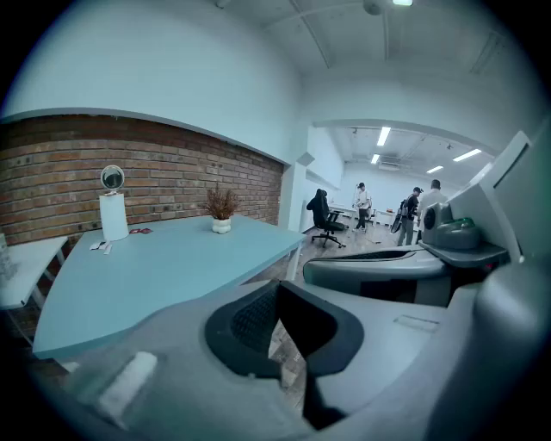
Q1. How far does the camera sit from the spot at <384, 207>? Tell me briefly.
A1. Close to 4.71 meters.

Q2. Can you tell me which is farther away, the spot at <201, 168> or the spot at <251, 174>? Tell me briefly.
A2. The spot at <251, 174> lies farther out.

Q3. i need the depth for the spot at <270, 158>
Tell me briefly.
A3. The camera is 1.61 meters from the spot at <270, 158>.

